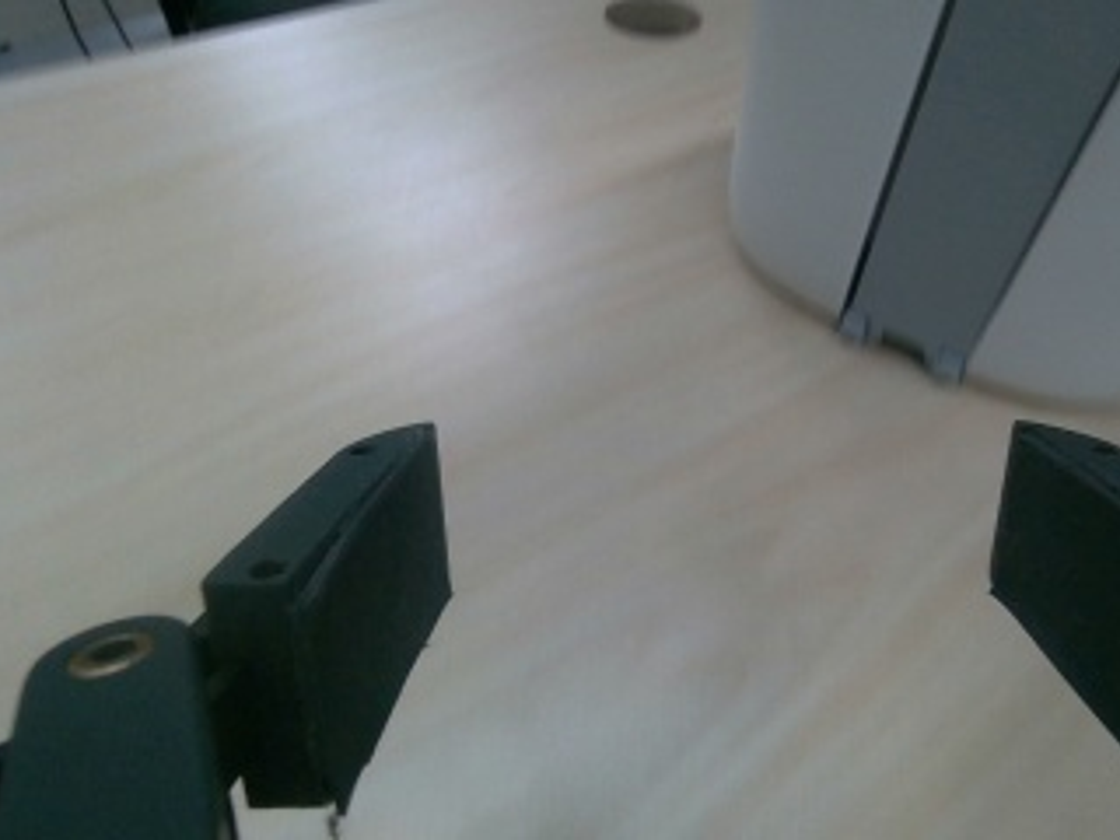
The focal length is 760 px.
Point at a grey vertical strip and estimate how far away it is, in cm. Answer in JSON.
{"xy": [1034, 57], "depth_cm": 16.9}
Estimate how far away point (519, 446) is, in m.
0.210
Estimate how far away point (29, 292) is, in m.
0.237
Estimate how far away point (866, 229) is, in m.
0.218
